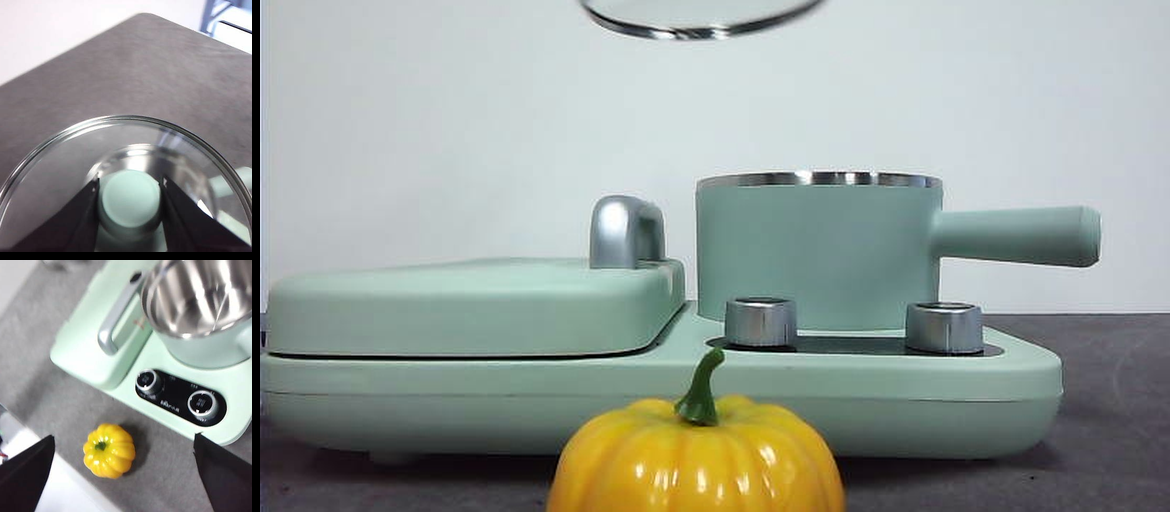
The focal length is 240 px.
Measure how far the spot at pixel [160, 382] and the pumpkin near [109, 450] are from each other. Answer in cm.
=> 12.5
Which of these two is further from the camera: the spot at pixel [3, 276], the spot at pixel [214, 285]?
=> spot at pixel [3, 276]
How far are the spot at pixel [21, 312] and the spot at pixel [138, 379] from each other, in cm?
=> 57.0
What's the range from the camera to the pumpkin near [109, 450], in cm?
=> 35.0
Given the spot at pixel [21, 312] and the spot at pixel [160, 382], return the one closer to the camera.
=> spot at pixel [160, 382]
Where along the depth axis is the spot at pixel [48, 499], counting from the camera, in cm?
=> 43.1
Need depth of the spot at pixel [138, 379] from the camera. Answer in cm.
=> 34.4
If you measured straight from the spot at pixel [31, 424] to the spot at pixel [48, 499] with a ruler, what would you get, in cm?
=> 16.9
